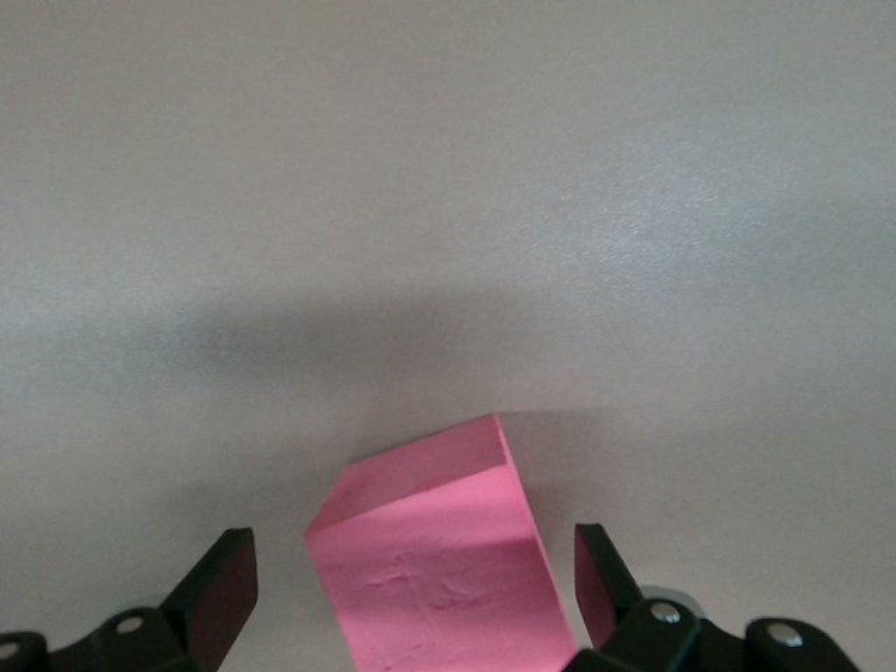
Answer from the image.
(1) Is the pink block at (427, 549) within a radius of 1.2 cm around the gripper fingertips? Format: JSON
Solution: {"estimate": false}
